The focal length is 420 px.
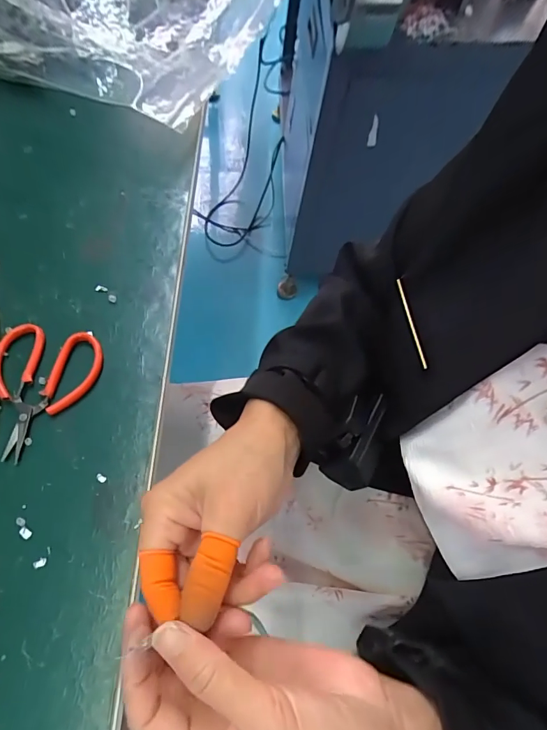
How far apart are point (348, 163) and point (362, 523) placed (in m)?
0.85

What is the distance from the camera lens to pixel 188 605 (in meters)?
0.17

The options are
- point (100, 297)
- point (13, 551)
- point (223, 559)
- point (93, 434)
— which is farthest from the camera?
point (100, 297)

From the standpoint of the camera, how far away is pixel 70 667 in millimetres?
207

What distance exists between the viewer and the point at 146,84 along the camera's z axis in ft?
1.47

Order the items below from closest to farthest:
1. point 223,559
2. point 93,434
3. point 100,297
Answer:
1. point 223,559
2. point 93,434
3. point 100,297

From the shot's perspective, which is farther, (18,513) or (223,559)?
(18,513)

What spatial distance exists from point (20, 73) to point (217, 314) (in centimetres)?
95.1

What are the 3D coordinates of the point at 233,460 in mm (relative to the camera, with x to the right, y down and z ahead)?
(-23, 52, 212)

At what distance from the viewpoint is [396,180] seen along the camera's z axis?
1.09m

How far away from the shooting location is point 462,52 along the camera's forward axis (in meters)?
0.84

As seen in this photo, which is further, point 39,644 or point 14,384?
point 14,384

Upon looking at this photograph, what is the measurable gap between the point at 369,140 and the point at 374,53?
0.20m

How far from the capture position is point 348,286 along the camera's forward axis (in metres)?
0.34

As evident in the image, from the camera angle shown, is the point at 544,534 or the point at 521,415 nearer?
the point at 544,534

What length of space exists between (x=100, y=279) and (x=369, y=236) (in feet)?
3.17

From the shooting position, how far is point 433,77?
34.12 inches

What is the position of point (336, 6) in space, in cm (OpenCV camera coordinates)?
(7.1, -49.0, 71.8)

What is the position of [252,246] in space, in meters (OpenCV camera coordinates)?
(-0.093, -0.363, 1.468)

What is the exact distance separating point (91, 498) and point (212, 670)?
15.7 cm

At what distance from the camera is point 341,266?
361mm

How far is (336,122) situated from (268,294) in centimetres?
59.5

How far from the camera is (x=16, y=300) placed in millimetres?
342
